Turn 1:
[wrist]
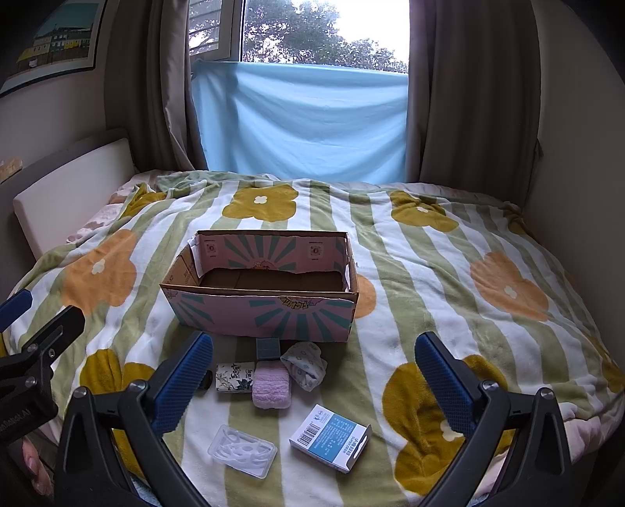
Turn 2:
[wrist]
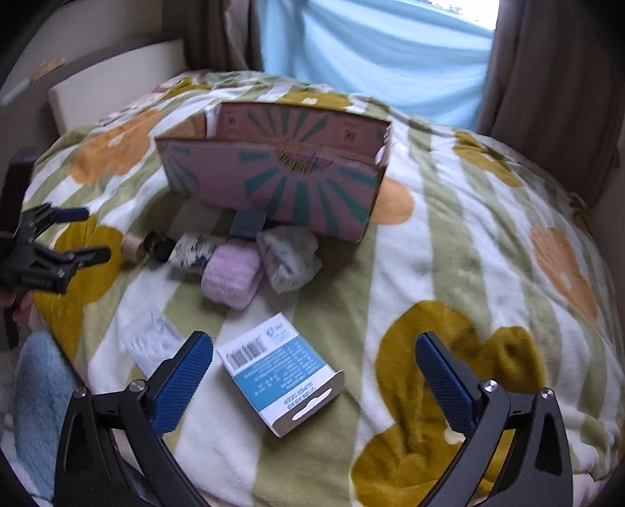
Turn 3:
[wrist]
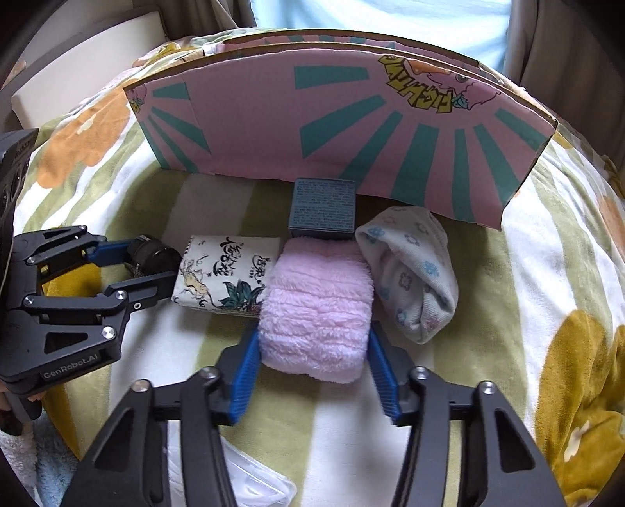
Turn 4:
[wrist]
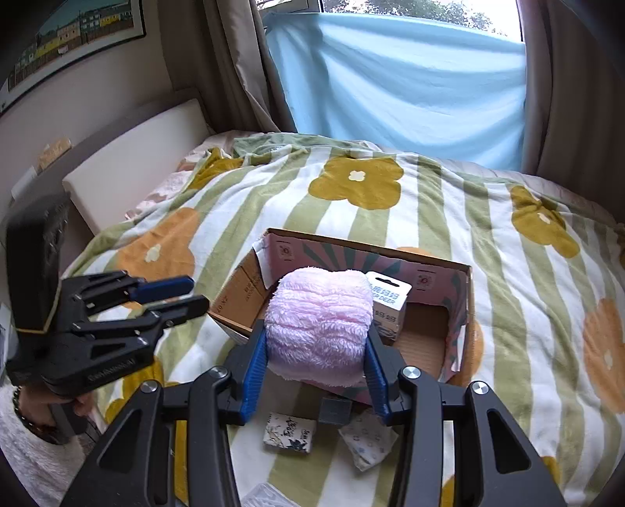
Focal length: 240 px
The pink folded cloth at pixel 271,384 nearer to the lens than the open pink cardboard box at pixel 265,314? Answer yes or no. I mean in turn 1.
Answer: Yes
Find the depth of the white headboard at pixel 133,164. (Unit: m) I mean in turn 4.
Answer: About 0.609m.
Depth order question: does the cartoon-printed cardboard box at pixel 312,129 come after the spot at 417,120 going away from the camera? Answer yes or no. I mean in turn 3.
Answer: Yes
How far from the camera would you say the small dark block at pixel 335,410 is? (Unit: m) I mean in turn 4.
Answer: Approximately 0.256m.
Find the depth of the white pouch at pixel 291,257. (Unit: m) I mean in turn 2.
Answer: 0.227m from the camera.
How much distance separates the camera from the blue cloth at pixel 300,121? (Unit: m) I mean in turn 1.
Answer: The blue cloth at pixel 300,121 sits about 1.019m away.
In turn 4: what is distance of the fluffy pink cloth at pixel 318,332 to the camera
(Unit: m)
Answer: 0.105m or so.
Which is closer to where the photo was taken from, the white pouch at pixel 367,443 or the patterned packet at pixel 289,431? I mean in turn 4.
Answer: The white pouch is in front.
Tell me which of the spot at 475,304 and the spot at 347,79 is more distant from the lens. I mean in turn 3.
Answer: The spot at 475,304 is deeper.
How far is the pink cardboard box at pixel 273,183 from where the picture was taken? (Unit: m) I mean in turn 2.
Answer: Depth: 0.252m.
